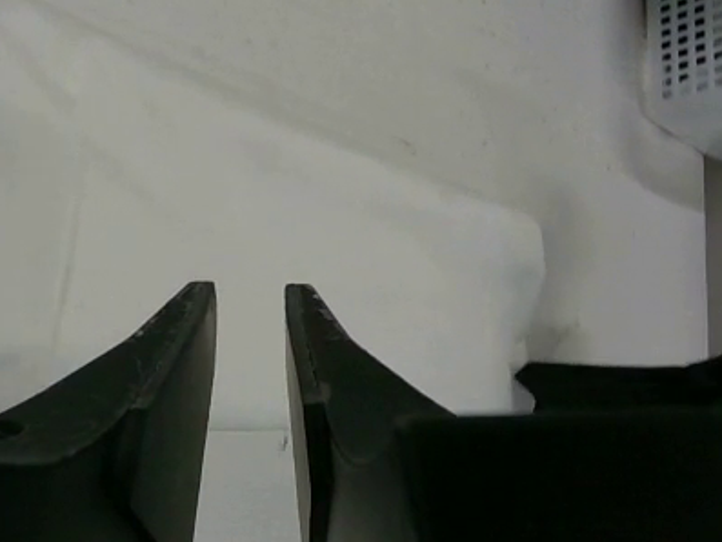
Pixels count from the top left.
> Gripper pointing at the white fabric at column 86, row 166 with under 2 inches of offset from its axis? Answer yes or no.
no
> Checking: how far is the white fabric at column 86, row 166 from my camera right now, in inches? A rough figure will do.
approximately 10 inches
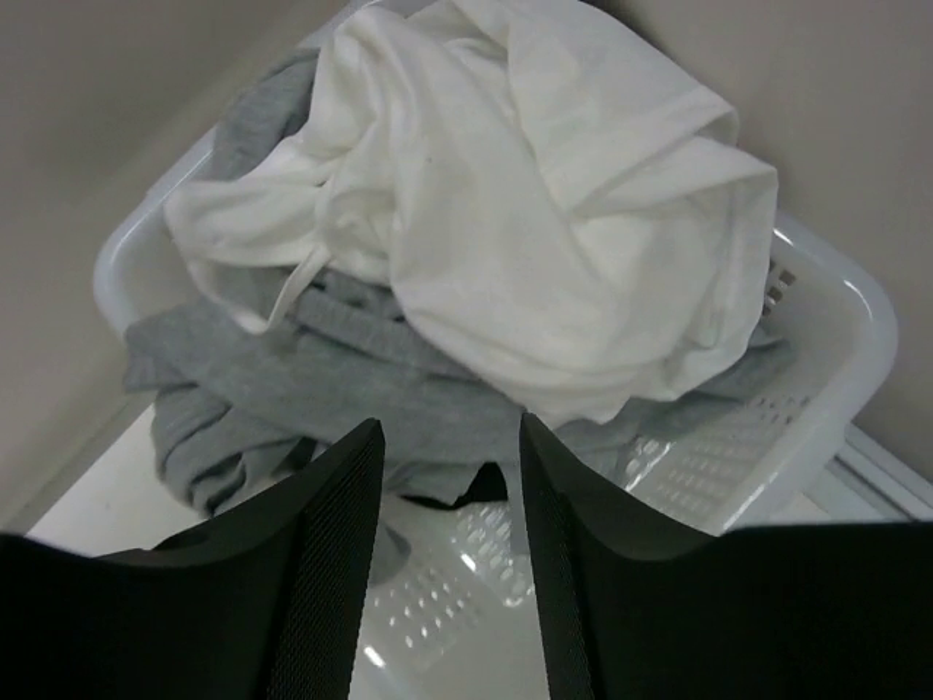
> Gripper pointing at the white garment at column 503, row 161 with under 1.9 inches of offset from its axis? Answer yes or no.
yes
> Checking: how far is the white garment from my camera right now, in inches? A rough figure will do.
approximately 8 inches
